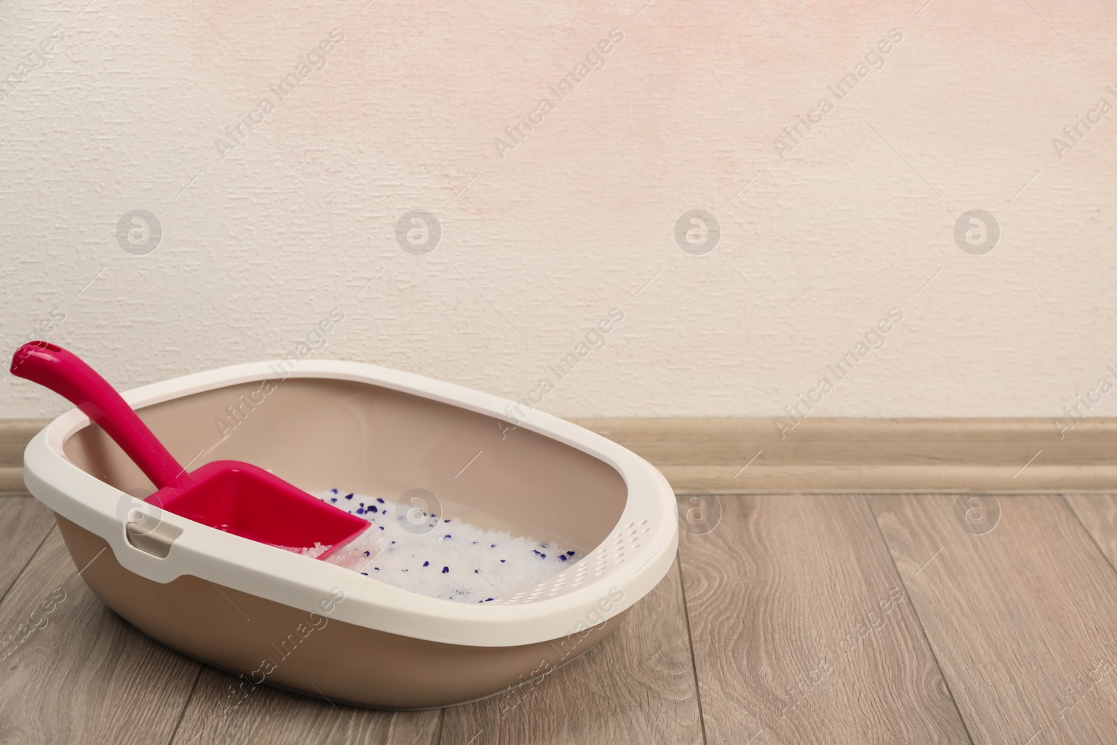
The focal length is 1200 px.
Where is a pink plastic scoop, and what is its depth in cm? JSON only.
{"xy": [199, 486], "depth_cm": 91.5}
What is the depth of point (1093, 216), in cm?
108.9
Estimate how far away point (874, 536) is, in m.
1.059
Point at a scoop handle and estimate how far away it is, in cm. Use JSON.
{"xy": [98, 407], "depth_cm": 87.9}
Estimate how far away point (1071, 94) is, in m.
1.057
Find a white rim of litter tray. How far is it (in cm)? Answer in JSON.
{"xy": [359, 588], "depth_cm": 73.2}
